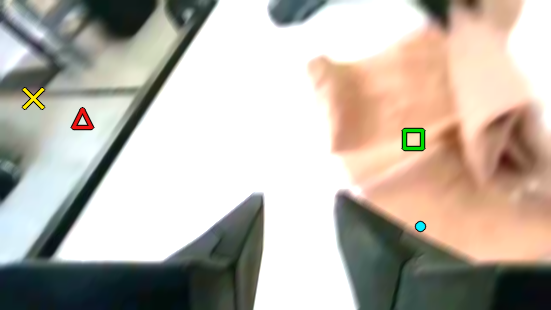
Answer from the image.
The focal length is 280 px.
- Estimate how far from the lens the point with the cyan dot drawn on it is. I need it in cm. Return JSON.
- {"answer_cm": 19.7}
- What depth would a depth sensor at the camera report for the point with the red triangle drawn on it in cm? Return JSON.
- {"answer_cm": 238.0}
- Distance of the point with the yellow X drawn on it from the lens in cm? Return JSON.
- {"answer_cm": 301.8}
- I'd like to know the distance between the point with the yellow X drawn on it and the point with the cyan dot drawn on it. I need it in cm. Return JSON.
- {"answer_cm": 402.1}
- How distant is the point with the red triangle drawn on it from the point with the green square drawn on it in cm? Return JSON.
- {"answer_cm": 282.2}
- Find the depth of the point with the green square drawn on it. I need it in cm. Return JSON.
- {"answer_cm": 22.8}
